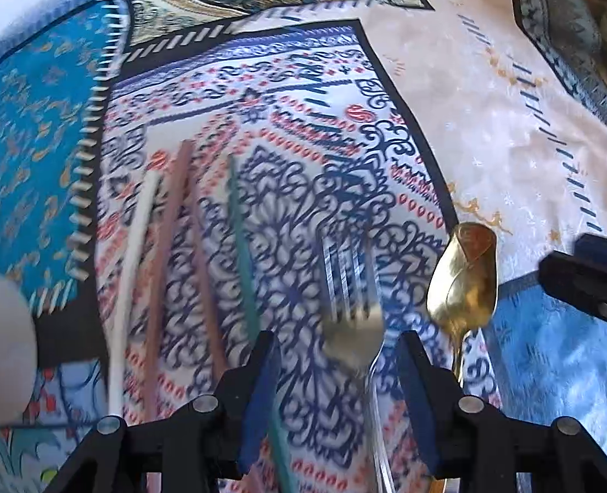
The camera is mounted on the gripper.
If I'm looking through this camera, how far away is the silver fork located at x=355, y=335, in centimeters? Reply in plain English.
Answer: The range from the camera to the silver fork located at x=355, y=335 is 13.2 centimeters.
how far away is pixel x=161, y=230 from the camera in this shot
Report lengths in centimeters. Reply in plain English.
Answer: The camera is separated from pixel x=161, y=230 by 14.4 centimeters.
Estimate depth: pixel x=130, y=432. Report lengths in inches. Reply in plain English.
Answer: Looking through the camera, pixel x=130, y=432 is about 2.8 inches away.
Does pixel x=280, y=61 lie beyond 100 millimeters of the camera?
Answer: Yes
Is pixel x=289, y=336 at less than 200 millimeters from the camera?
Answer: Yes
